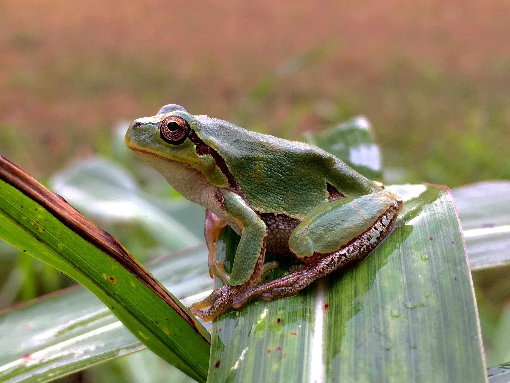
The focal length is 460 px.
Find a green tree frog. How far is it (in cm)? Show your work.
Location: (264, 202)
Edges: (127, 133), (368, 253)
Apparent size = sqrt((368 - 127)^2 + (253 - 133)^2) = 269 px
True size: about 4.1 cm
Depth = focal length * true size / apparent size = 460 * 4.1 / 269 = 7.0 cm
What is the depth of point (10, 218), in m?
0.042
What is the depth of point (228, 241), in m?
0.070
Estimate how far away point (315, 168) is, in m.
0.070
